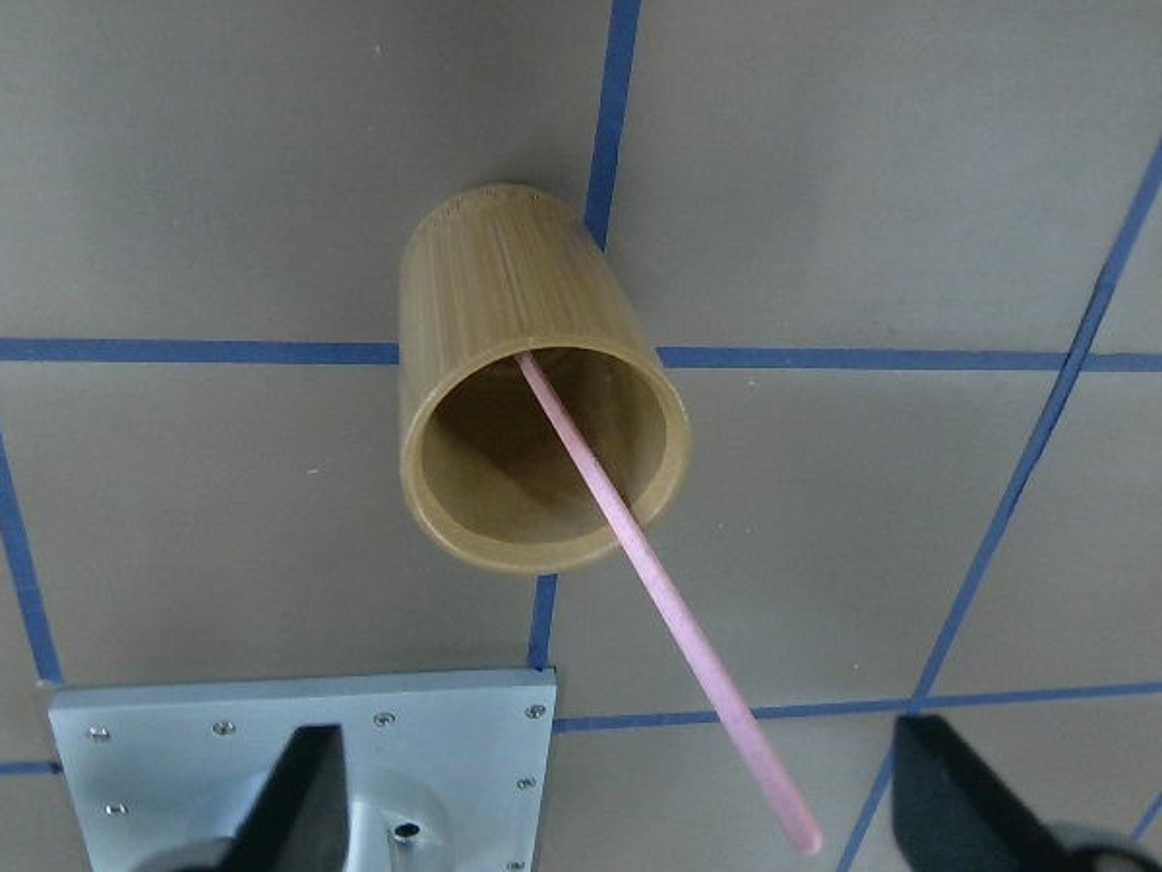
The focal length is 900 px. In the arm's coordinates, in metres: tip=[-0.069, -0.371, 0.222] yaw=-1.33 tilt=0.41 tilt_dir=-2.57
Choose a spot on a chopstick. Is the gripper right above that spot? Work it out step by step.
Chopstick: at (659, 588)
Spot straight below the gripper: (515, 378)
Gap right in the image ≈ 0.030 m
Gap up in the image ≈ -0.033 m
Image right, in the arm's axes = (cos(yaw), sin(yaw)) = (cos(-1.33), sin(-1.33)) = (0.238, -0.971)
Image up, in the arm's axes = (-sin(yaw), cos(yaw)) = (0.971, 0.238)
Move = gap right × image right + gap up × image up = 0.030 × (0.238, -0.971) + (-0.033) × (0.971, 0.238) = (-0.025, -0.037) m
Target = tip + move = (-0.069, -0.371) + (-0.025, -0.037) = (-0.094, -0.408) m
Distance to move = √((-0.025)² + (-0.037)²) = 0.045 m
Lined up (within 0.02 m)? 0.045 ≥ 0.02, so no
